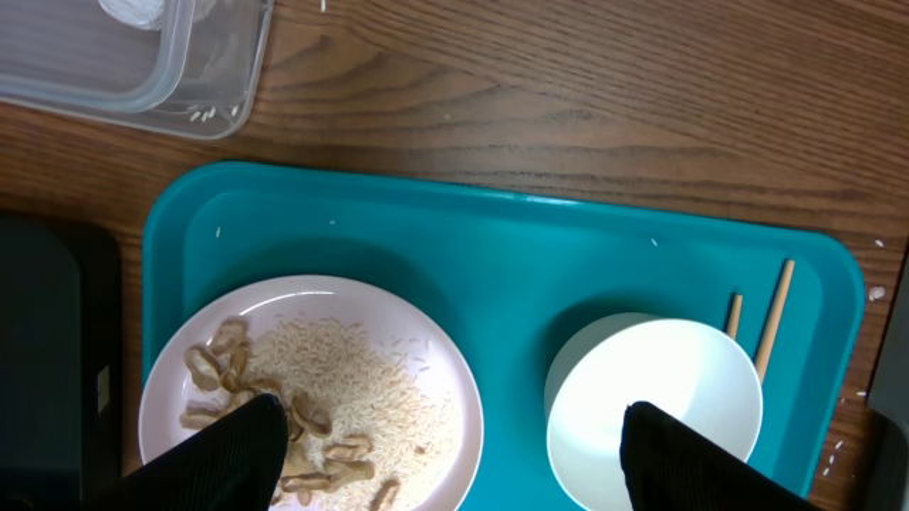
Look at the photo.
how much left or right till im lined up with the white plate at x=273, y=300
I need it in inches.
3.9 left

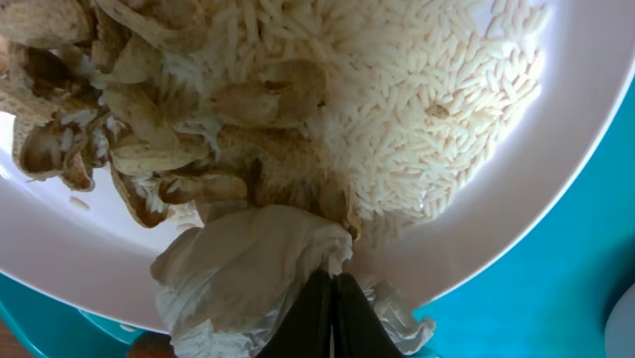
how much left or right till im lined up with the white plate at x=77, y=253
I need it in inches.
3.3 left

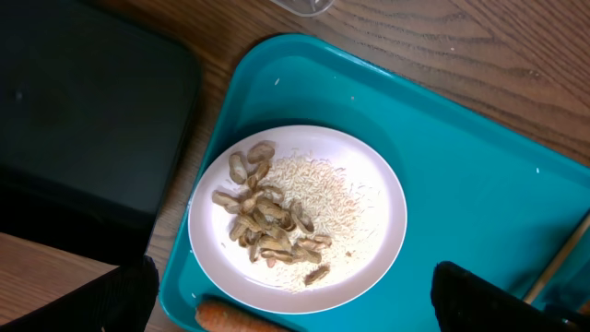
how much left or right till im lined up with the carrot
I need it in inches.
2.9 left

